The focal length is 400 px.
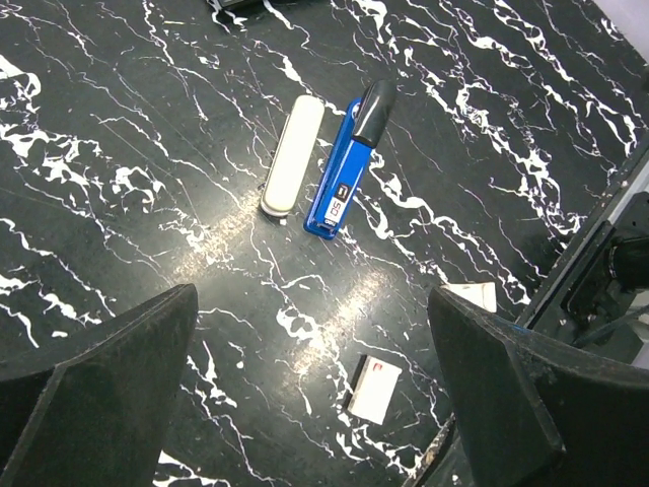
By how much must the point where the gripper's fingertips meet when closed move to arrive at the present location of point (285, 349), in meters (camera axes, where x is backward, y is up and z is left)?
(-0.217, -0.077, 0.027)

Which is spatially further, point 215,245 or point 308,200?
point 308,200

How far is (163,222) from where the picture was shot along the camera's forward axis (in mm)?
353

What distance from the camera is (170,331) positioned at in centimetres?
12.5

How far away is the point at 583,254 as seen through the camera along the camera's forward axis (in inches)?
18.10

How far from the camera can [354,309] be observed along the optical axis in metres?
0.39

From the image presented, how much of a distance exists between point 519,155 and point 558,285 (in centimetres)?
15.5

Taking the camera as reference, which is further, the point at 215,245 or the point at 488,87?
the point at 488,87

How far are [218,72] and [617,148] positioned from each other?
0.49m

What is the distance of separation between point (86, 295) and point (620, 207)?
0.60 meters

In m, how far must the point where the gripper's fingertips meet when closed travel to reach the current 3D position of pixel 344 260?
0.24

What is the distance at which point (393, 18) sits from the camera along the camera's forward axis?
0.44 meters

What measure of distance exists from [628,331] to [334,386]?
36.7 centimetres

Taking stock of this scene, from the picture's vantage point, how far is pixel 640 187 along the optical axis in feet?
1.64

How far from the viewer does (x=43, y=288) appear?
0.32 m

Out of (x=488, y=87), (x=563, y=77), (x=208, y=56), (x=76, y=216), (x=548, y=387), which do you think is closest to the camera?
(x=548, y=387)

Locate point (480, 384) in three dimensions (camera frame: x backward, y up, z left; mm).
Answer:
(-102, -35, -42)

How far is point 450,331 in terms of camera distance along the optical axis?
124 mm

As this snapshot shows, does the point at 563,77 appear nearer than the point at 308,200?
No

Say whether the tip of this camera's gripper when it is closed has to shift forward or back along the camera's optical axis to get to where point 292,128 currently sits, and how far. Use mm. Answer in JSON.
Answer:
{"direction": "forward", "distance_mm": 193}

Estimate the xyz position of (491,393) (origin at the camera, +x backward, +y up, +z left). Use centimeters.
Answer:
(-9.5, -3.5, -4.2)

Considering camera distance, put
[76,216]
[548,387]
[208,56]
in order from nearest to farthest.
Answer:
[548,387] → [76,216] → [208,56]

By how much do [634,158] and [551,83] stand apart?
0.15m

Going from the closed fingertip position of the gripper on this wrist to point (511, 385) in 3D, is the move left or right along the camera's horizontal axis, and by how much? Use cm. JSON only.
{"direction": "right", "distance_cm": 4.4}

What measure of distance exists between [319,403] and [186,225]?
0.670 feet

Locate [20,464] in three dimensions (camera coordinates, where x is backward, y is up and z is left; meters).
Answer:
(-0.066, -0.037, 0.050)

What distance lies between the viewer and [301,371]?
1.207 ft
